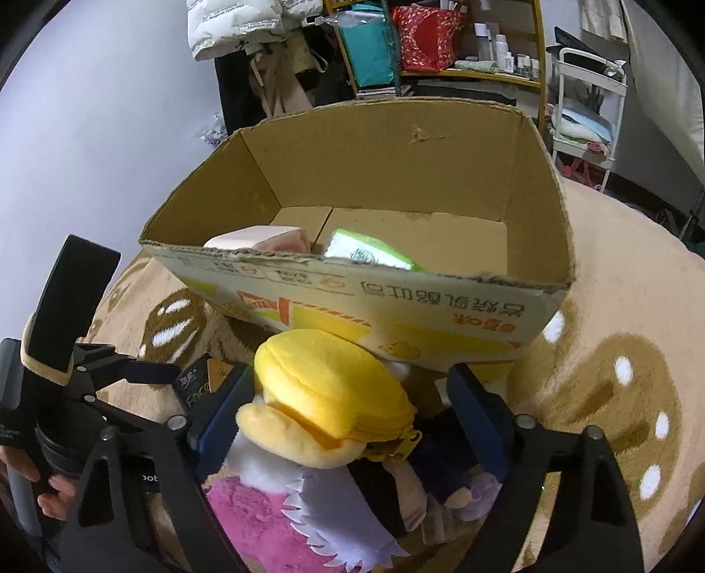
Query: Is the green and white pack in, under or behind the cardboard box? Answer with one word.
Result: In
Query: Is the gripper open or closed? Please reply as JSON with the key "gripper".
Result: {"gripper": "open"}
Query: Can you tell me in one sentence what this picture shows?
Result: A black two-jawed gripper reaches toward a pile of colourful soft items, with a yellow plush on top, in front of an open cardboard box on a tan blanket with brown and white patterns.
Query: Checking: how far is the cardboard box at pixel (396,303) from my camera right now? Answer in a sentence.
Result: The camera sees the cardboard box at pixel (396,303) at a depth of 0.099 meters.
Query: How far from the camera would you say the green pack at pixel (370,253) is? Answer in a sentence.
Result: The green pack at pixel (370,253) sits 0.128 meters from the camera.
